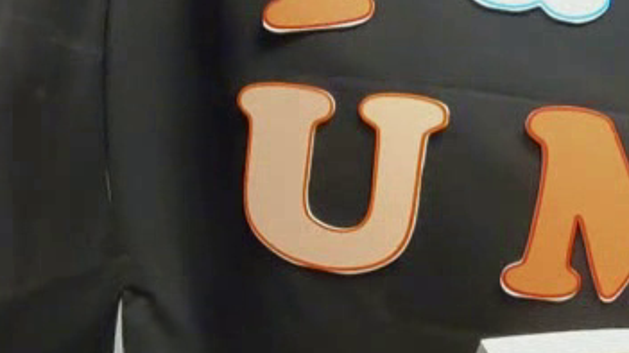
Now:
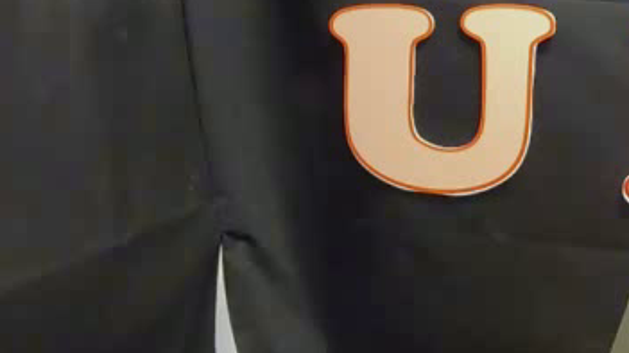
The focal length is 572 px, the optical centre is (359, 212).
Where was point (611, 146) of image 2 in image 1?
[494, 236]
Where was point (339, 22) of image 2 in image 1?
[247, 97]
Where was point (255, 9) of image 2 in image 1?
[172, 74]
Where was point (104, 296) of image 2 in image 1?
[2, 343]
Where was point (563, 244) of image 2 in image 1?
[443, 325]
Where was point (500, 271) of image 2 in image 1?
[379, 344]
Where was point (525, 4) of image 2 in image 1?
[423, 94]
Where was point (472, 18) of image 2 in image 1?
[370, 105]
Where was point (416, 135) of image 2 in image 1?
[309, 213]
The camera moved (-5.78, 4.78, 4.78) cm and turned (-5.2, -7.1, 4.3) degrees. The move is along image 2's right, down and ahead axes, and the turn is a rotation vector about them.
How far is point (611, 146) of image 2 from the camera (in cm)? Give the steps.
In image 1: (494, 236)
Lens distortion: too large to triangulate
Depth by eye ≈ 74.7 cm
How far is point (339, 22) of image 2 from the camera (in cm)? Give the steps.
In image 1: (247, 97)
Lens distortion: too large to triangulate
Depth by eye ≈ 85.1 cm
